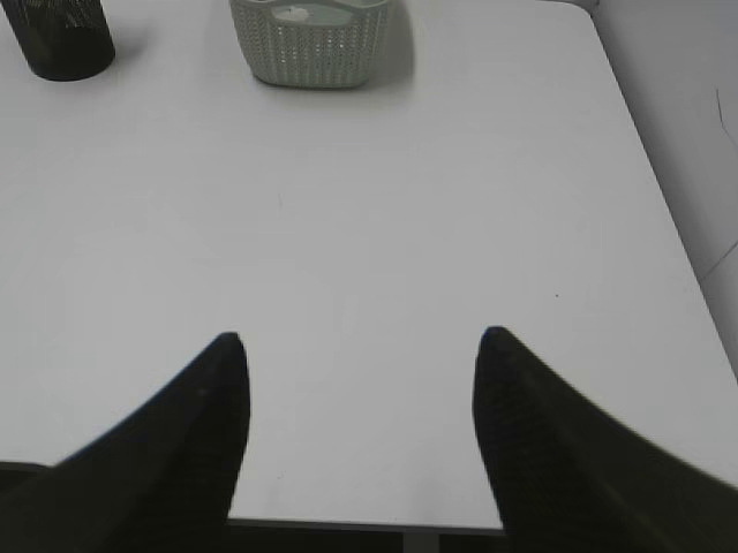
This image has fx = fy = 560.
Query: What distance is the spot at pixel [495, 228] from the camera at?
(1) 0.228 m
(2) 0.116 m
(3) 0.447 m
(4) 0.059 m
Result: (3)
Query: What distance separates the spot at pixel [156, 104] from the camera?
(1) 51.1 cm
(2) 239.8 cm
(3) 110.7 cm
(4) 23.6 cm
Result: (1)
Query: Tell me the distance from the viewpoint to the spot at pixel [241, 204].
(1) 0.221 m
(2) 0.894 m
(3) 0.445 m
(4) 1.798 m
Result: (3)
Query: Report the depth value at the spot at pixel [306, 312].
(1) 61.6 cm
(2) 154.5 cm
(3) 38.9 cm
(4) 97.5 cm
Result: (3)
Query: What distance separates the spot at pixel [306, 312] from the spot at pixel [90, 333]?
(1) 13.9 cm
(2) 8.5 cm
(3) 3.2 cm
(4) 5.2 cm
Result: (1)
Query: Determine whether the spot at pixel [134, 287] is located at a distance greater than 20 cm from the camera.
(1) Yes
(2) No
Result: (1)
